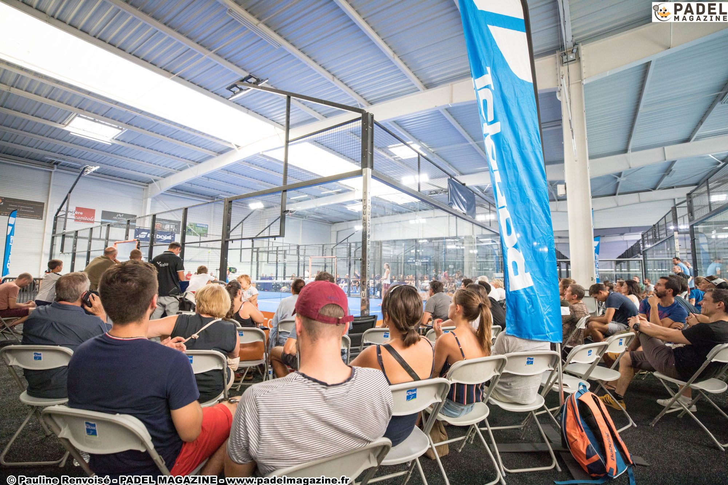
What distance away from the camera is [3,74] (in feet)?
23.1

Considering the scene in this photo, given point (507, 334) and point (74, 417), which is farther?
point (507, 334)

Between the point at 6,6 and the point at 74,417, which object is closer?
the point at 74,417

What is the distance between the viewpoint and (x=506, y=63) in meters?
2.71

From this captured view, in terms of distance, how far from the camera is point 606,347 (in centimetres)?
272

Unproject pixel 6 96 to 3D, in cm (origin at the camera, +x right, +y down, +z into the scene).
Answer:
(-876, -358, 795)

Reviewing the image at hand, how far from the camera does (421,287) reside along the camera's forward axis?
26.7 feet

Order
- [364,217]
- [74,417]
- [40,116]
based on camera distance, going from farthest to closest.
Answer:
1. [40,116]
2. [364,217]
3. [74,417]

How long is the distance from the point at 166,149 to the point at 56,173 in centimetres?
538

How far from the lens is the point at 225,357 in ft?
6.77

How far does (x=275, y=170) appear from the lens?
13.2 metres

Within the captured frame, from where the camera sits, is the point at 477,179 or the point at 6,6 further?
the point at 477,179

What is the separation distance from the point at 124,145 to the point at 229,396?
10.9 meters

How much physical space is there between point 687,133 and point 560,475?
1174cm

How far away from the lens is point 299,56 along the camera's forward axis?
20.6ft

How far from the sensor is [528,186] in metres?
2.69

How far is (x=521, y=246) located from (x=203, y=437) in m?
2.44

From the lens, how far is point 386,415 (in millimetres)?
1198

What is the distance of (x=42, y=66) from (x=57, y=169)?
8.73 m

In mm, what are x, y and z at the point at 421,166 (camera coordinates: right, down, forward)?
(1929, -2531, 10844)

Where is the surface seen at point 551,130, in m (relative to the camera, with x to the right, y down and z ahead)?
(5.14, -3.09, 8.91)

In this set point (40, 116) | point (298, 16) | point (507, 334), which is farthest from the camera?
point (40, 116)

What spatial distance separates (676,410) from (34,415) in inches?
236
